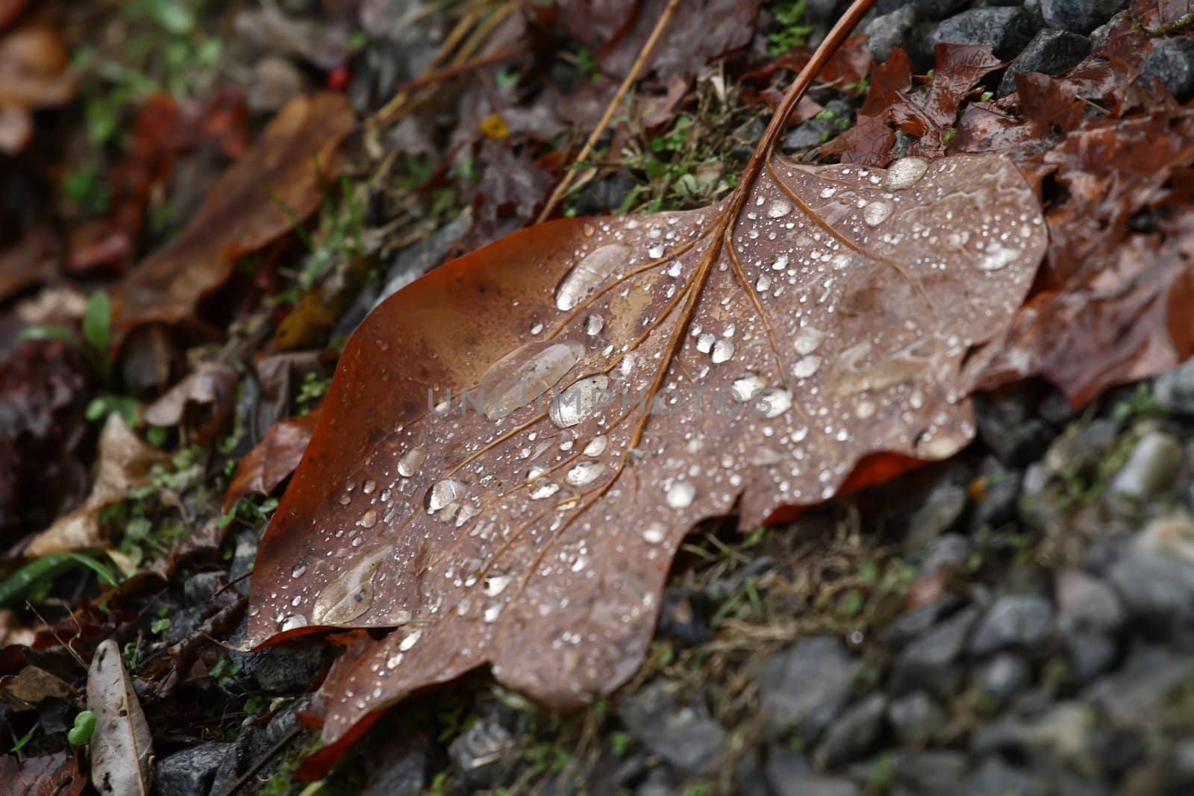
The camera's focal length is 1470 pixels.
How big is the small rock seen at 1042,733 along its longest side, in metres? 0.016 m
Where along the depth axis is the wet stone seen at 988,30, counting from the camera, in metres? 0.269 m
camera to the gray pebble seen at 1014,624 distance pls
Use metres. 0.199 m
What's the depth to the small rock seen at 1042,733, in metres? 0.189 m
